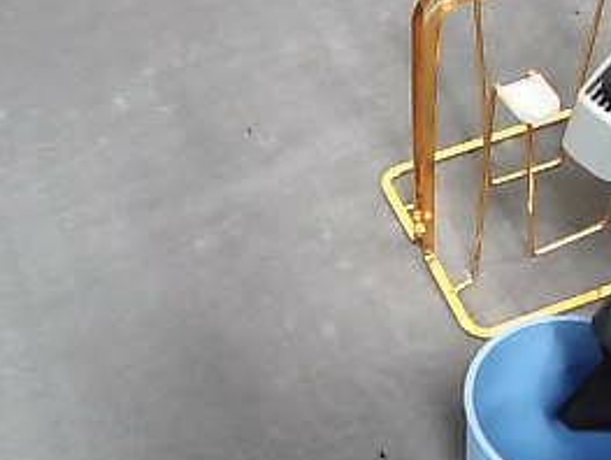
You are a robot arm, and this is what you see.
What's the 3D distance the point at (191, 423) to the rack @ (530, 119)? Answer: 22.6 centimetres
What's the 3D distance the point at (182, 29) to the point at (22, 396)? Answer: 29.6 centimetres
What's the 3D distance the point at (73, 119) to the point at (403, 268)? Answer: 24.6 centimetres
